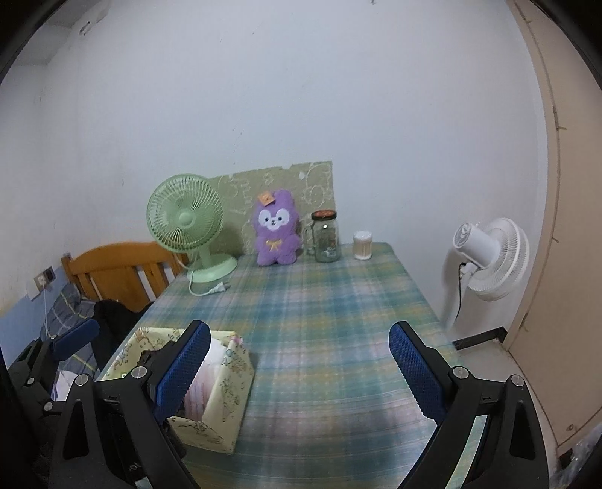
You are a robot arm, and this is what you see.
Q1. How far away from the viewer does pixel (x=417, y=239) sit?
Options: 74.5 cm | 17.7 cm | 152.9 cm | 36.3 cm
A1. 74.5 cm

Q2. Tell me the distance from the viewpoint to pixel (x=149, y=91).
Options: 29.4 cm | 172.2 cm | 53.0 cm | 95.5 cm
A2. 53.0 cm

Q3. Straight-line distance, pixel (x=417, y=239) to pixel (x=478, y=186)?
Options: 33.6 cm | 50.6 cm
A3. 33.6 cm

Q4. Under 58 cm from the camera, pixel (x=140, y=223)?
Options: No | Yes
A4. No

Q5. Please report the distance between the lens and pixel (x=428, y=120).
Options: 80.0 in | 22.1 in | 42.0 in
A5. 22.1 in

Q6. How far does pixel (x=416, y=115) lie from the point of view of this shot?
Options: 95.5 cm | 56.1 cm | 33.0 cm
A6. 56.1 cm

